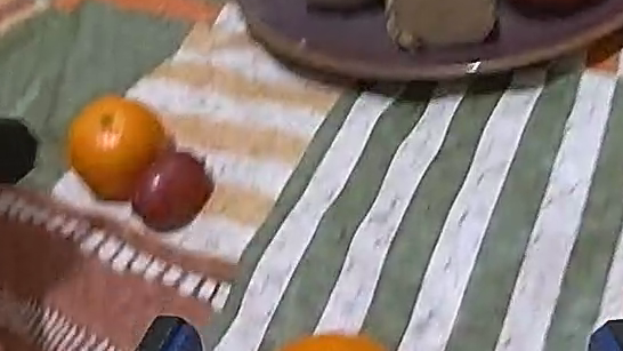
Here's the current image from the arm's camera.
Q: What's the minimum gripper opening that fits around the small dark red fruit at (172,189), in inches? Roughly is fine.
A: The width across the small dark red fruit at (172,189) works out to 1 in.
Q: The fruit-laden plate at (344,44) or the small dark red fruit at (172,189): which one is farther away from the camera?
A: From the camera's viewpoint, the farther of the fruit-laden plate at (344,44) and the small dark red fruit at (172,189) is the fruit-laden plate.
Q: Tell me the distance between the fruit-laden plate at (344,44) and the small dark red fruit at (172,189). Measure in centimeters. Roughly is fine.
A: The distance of the fruit-laden plate at (344,44) from the small dark red fruit at (172,189) is about 8 cm.
